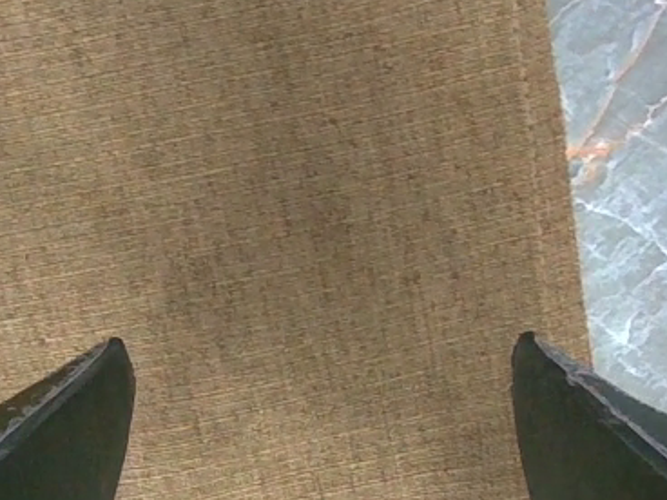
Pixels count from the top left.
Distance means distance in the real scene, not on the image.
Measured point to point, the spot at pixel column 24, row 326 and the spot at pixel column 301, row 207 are 67 mm apart.
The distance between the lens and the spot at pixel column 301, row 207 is 172 mm.
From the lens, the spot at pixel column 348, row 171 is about 171 mm away.
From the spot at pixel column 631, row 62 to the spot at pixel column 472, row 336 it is 69 mm.
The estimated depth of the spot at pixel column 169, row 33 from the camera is 166 mm.
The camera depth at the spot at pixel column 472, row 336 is 177 mm.
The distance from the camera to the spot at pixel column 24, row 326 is 174 mm.
